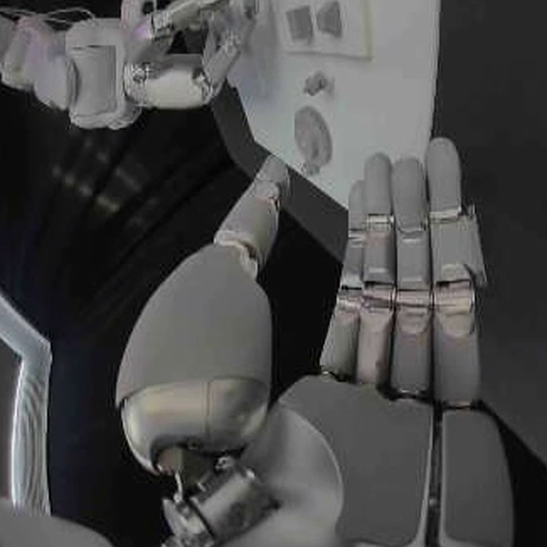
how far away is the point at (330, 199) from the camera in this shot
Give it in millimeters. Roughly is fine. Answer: 332 millimeters
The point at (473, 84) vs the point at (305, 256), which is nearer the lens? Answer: the point at (473, 84)
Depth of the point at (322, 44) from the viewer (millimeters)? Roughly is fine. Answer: 150 millimeters
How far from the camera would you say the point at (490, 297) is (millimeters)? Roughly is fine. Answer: 145 millimeters
